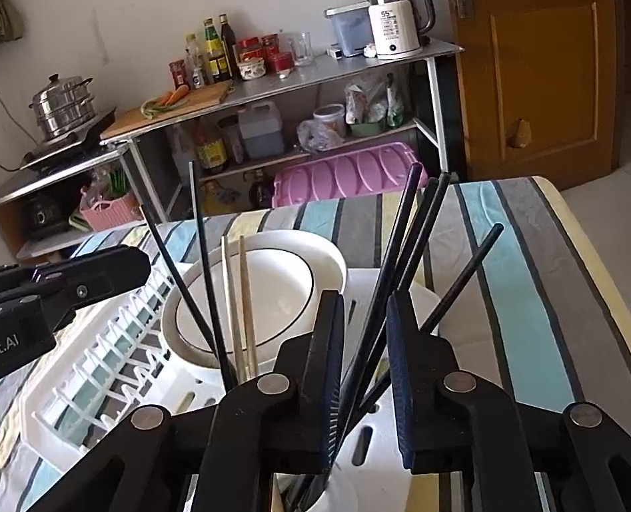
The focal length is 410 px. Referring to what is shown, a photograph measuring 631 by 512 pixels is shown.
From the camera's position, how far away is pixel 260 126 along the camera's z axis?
150.3 cm

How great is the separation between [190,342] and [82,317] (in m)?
0.288

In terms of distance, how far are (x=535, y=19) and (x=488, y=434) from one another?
1.552 meters

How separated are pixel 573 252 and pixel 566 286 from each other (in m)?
0.052

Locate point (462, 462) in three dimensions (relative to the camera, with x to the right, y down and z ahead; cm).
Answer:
(2.7, 4.2, 7.0)

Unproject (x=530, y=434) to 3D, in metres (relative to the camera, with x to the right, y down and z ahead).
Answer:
(0.042, 0.038, 0.069)

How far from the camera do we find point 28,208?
4.565 ft

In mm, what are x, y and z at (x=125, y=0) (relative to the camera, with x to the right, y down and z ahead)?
(-811, -989, 1301)

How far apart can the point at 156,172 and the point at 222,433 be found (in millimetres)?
1446

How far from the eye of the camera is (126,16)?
1337 mm

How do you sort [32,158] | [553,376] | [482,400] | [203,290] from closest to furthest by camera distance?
[482,400], [553,376], [203,290], [32,158]

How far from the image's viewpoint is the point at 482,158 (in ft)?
4.721

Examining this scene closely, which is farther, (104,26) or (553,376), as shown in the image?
(104,26)

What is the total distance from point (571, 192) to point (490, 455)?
1865 millimetres

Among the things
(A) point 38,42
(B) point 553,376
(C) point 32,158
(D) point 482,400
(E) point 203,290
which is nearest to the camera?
(D) point 482,400

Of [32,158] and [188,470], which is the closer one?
[188,470]

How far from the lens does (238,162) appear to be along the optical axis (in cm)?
159.6

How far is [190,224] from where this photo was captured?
1.957 ft

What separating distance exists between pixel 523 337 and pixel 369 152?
4.452ft

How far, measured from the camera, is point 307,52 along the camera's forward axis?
4.522ft

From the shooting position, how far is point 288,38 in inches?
56.38

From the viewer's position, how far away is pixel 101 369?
37.4cm
